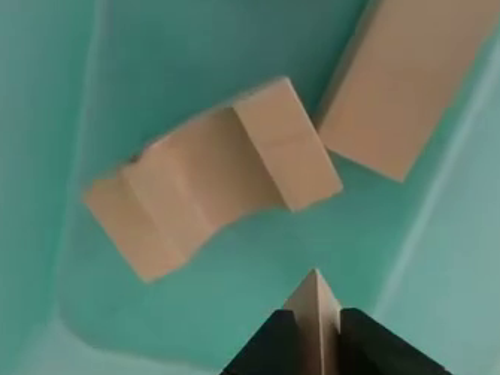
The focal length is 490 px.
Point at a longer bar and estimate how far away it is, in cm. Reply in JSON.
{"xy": [411, 78], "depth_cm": 12.8}
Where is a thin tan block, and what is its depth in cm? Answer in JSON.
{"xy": [314, 308], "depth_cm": 9.8}
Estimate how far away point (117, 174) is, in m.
0.12
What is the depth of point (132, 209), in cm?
13.0
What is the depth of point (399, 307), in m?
0.18
